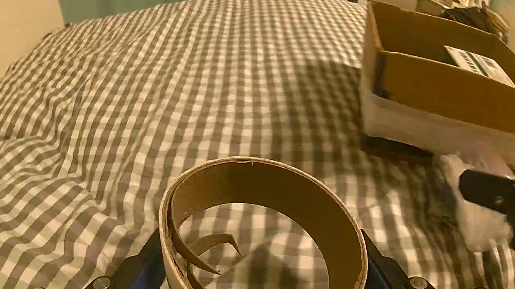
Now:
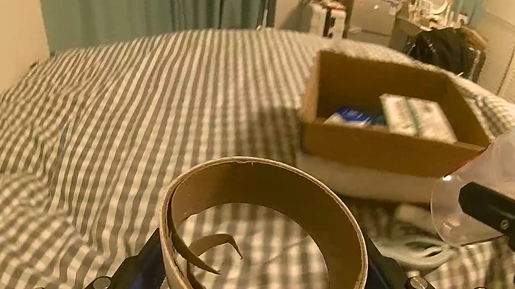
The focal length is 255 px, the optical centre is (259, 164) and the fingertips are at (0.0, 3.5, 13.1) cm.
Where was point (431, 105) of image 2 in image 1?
[490, 61]
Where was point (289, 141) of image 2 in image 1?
[343, 95]
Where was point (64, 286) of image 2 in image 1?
[68, 267]
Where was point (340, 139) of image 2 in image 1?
[423, 76]
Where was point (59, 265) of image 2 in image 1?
[64, 239]
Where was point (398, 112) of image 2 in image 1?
[466, 62]
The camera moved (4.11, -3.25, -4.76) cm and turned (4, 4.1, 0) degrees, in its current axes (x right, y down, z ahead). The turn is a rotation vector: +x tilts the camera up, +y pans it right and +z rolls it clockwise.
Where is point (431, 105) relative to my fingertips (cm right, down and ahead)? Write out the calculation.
In image 1: (490, 61)
Lens distortion: too large to triangulate
Depth ≈ 25.1 cm
Right of the camera ≈ 20.9 cm
Down from the camera ≈ -7.2 cm
From the fingertips = (right, down, depth) - fingertips = (20.9, -7.2, 25.1) - (0.0, 3.5, 13.1) = (20.9, -10.7, 12.0) cm
Would closing now pinch that exact spot? no
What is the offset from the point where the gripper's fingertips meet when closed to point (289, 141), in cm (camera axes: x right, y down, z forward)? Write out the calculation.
In image 1: (343, 95)
Lens distortion: too large to triangulate
Depth ≈ 34.5 cm
Right of the camera = (x - centre x) × depth / focal length = (289 - 259) × 34.5 / 255 = 4.1 cm
Down from the camera = (y - centre y) × depth / focal length = (141 - 164) × 34.5 / 255 = -3.1 cm
From the fingertips = (right, down, depth) - fingertips = (4.1, -3.1, 34.5) - (0.0, 3.5, 13.1) = (4.1, -6.6, 21.4) cm
Would closing now pinch that exact spot? no
